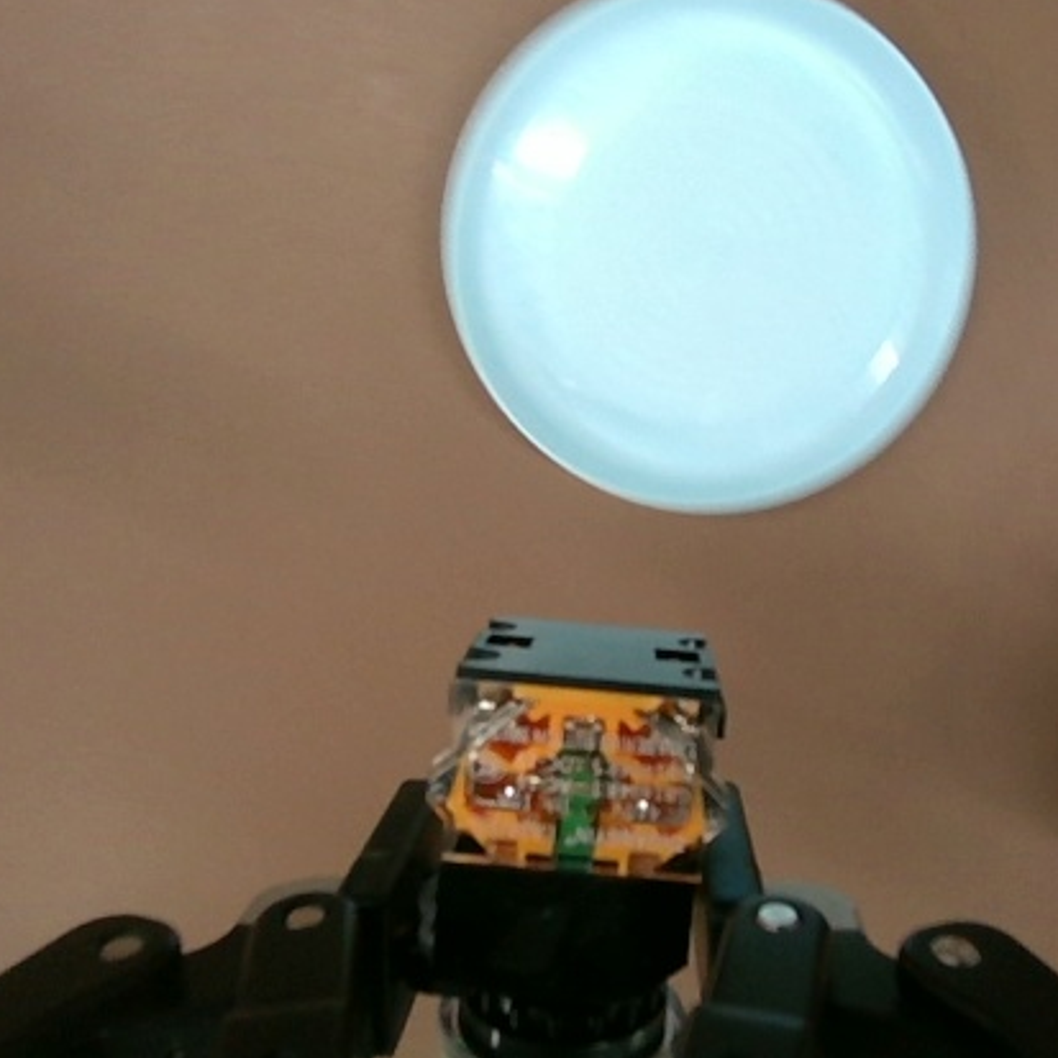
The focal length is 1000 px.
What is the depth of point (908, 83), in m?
0.339
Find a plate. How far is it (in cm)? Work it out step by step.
Pixel: (708, 201)
Edge pixels: (444, 239), (972, 239)
Size in the image = 972 − 444 = 528 px
Real size ≈ 18.7 cm
Depth = focal length × real size ÷ size in the image = 1000 × 18.7 ÷ 528 = 35.4 cm
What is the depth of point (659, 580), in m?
0.392
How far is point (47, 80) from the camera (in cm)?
35.7
